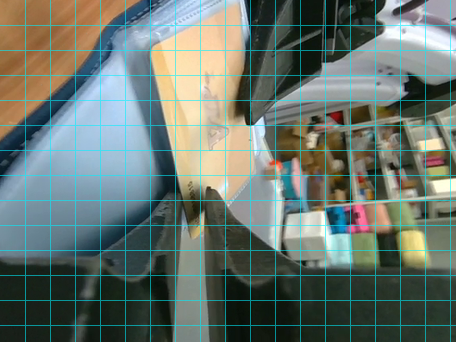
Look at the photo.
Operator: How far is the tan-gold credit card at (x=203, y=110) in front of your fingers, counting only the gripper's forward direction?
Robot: Approximately 0.015 meters.
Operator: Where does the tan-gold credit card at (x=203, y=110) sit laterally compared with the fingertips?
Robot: Right: 0.004 meters.
